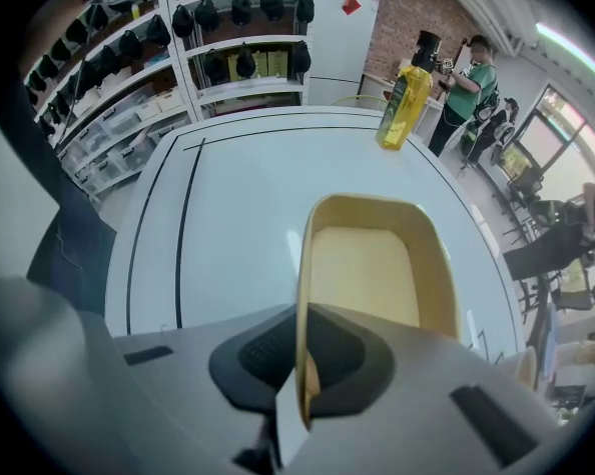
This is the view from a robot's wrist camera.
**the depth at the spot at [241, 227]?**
About 15.5 cm.

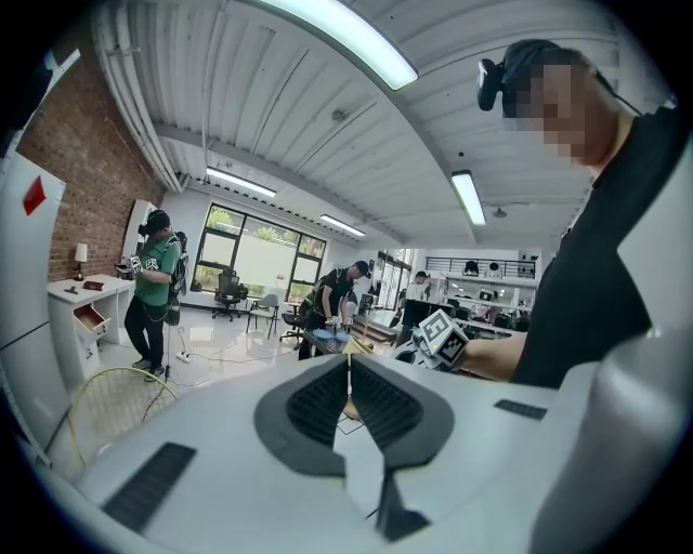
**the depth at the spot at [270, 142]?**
About 166.4 cm.

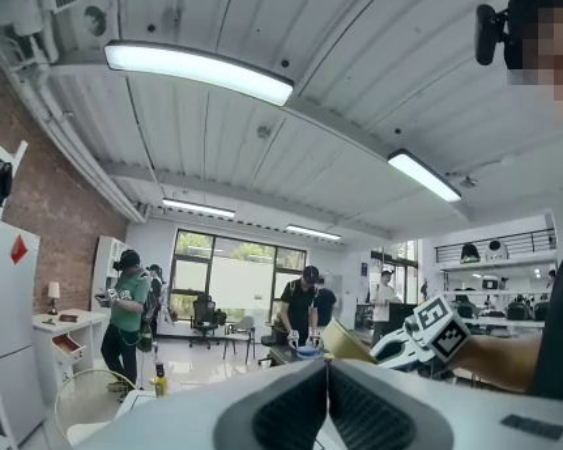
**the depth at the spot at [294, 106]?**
About 153.7 cm.

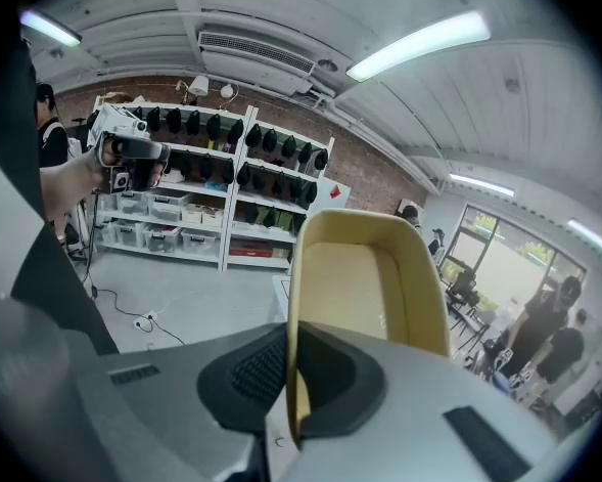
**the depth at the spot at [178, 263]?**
About 165.9 cm.

